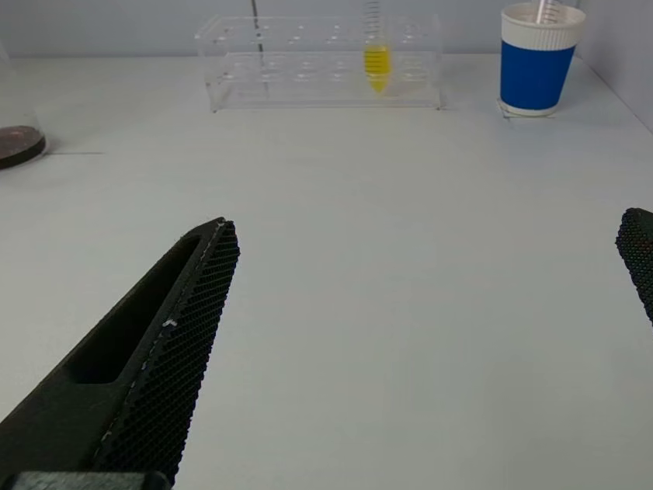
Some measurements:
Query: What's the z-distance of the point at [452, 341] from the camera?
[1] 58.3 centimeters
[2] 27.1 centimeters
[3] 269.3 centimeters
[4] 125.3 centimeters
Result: 2
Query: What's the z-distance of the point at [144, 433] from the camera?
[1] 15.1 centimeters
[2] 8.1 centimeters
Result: 2
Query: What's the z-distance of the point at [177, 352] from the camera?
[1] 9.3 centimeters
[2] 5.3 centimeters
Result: 1
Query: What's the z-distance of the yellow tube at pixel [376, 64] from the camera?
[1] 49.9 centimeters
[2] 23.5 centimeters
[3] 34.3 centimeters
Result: 1
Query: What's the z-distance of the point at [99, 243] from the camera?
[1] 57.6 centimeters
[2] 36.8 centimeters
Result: 2
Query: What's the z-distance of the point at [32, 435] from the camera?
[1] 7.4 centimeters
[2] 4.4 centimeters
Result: 1
